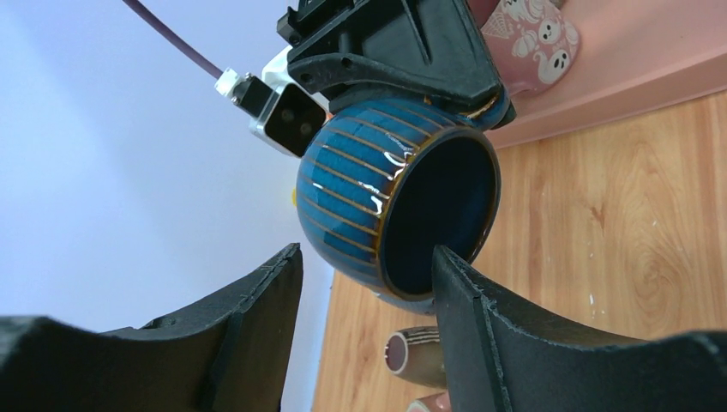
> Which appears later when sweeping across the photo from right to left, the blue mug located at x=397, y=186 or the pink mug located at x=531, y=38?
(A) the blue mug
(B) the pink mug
A
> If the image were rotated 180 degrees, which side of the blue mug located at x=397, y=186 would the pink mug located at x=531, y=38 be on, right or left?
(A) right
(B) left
B
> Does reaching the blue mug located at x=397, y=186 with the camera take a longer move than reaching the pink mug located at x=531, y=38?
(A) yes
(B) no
B
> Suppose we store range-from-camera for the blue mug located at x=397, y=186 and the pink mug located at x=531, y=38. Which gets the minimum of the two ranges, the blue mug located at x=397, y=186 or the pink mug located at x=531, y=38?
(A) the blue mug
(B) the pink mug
A
